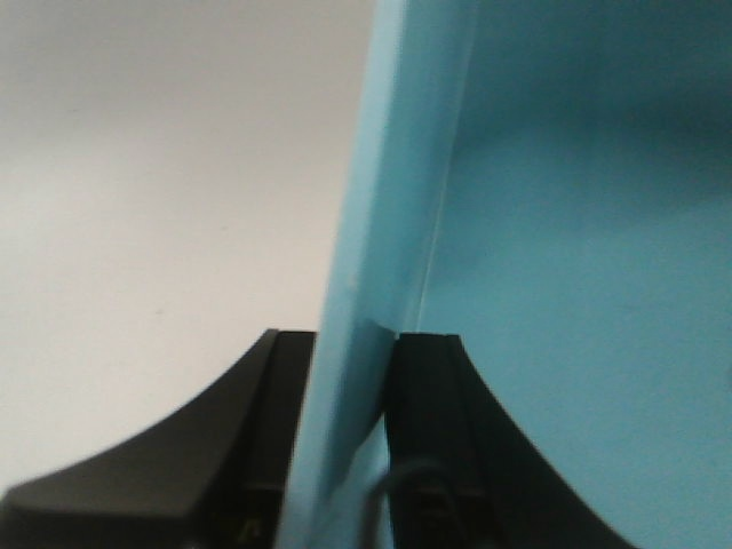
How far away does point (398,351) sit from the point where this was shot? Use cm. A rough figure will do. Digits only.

11

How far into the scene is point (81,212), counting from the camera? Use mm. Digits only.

303

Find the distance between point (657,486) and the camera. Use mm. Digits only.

176

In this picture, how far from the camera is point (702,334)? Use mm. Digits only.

178

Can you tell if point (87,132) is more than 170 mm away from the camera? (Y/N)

Y

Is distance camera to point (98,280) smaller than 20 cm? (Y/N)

N

